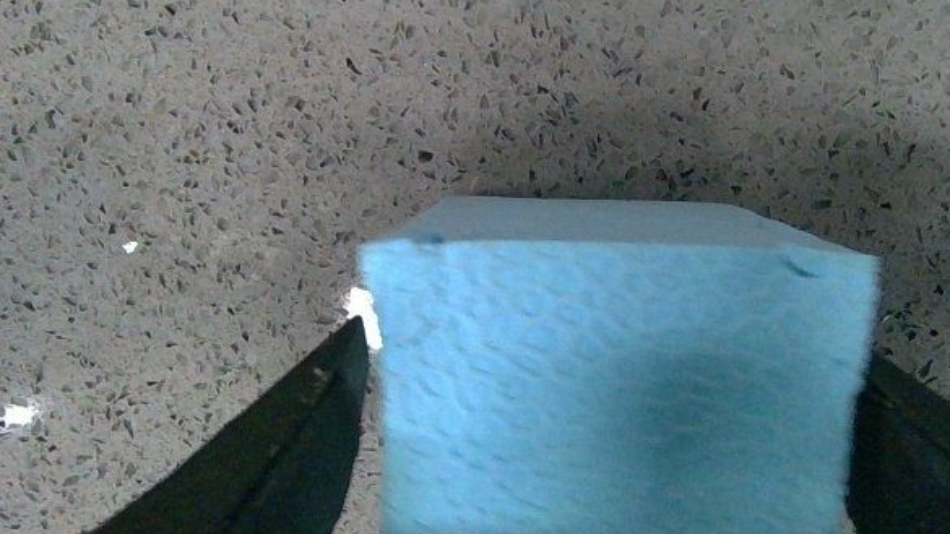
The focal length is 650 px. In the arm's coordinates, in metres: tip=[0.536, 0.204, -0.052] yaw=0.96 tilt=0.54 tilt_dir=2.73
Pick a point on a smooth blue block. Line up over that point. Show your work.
Smooth blue block: pixel (622, 382)
Where the gripper would land: (571, 333)
Error right in the picture ~ 0.007 m
Error up in the picture ~ 0.002 m
Picture right, in the arm's axes = (cos(yaw), sin(yaw)) = (cos(0.96), sin(0.96)) = (0.574, 0.819)
Picture up, in the arm's axes = (-sin(yaw), cos(yaw)) = (-0.819, 0.574)
Move = error right * picture right + error up * picture up = 0.007 * (0.574, 0.819) + 0.002 * (-0.819, 0.574) = (0.002, 0.007) m
Goal = tip + move = (0.536, 0.204) + (0.002, 0.007) = (0.538, 0.211) m
Length of the move = sqrt(0.002**2 + 0.007**2) = 0.007 m
Lined up before moving (within 0.02 m)? 0.007 < 0.02, so yes
